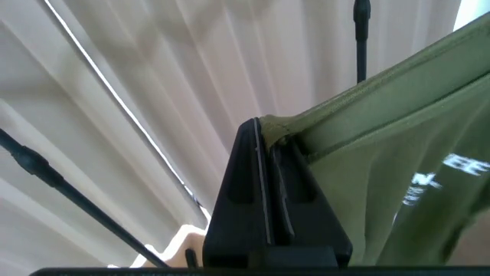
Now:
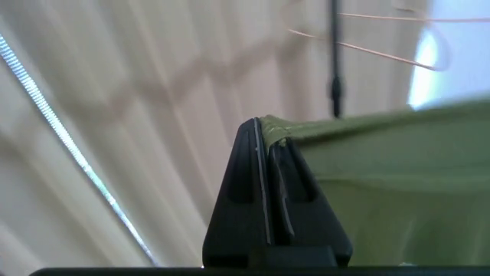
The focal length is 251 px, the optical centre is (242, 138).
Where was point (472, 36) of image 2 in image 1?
out of view
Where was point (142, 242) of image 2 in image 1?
[176, 173]
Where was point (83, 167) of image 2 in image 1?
[122, 105]
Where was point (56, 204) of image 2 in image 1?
[103, 139]
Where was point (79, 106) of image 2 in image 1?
[111, 46]
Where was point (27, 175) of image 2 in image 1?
[77, 113]
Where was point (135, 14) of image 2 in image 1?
out of view
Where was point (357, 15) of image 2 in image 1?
out of view
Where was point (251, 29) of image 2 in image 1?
out of view
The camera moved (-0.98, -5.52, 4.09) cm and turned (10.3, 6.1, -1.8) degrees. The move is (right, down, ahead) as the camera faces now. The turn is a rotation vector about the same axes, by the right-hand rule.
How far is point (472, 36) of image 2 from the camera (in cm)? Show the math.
In image 1: out of view, so can't triangulate
Depth ~ 93.6 cm
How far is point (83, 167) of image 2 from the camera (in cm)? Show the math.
In image 1: (122, 105)
Lens distortion: small
With the camera's turn undone = (122, 105) rotated by (-10.3, -6.1, 1.8) degrees = (89, 145)
Disparity in y = 145 - 167 = -22 px
Pixels from centre = 145 - 138 = 7 px
Depth = (focal length * move down - pixels from centre * move ahead) / disparity = (251 * (-5.52) - 7 * 4.09) / (-22) = (-1385.52 - 28.63) / (-22) = -1414.15 / (-22) = 64.3 cm
